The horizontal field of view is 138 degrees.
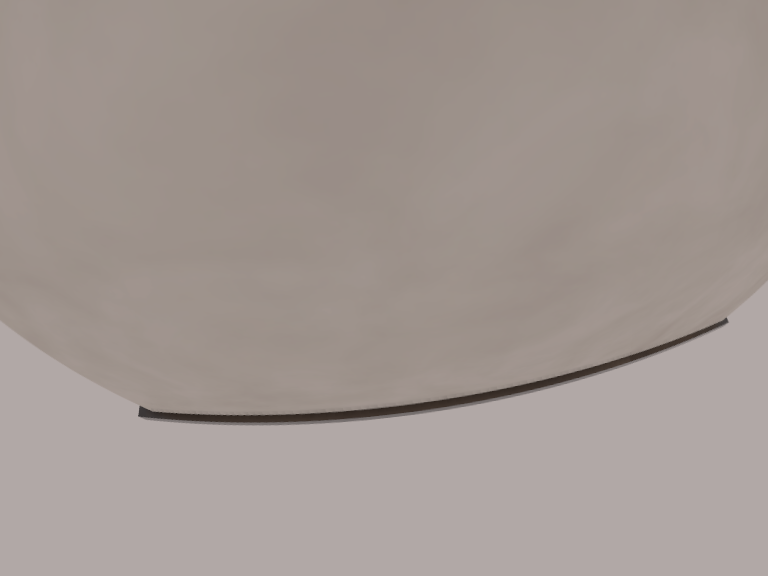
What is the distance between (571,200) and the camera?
286mm

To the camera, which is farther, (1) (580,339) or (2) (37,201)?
(1) (580,339)

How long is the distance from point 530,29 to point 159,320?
1.779 ft

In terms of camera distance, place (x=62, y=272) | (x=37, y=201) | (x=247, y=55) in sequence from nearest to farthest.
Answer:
(x=247, y=55), (x=37, y=201), (x=62, y=272)

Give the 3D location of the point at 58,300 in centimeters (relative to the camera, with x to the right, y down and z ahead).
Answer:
(-51.2, 2.0, 31.1)

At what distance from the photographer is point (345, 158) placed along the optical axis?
9.06 inches

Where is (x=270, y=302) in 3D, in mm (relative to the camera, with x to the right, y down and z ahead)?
(-143, 18, 382)

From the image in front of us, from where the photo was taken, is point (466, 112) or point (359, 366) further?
point (359, 366)

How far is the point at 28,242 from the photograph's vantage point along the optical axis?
212 mm

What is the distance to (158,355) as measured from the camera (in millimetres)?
488

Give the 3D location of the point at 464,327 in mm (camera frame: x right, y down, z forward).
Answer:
(132, 65, 505)

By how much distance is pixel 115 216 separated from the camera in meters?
0.23

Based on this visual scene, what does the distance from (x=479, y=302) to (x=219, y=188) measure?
361mm

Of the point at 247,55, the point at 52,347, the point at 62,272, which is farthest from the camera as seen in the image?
the point at 52,347

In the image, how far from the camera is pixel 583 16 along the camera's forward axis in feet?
0.43

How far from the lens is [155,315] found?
37.7 cm

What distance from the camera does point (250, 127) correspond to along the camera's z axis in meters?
0.19

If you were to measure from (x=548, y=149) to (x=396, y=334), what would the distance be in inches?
13.74

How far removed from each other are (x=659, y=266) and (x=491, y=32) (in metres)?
0.53

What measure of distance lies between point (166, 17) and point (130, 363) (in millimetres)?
662

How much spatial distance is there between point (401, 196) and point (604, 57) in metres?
0.21

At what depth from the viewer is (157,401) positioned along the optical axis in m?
0.76

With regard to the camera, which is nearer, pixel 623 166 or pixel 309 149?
pixel 309 149
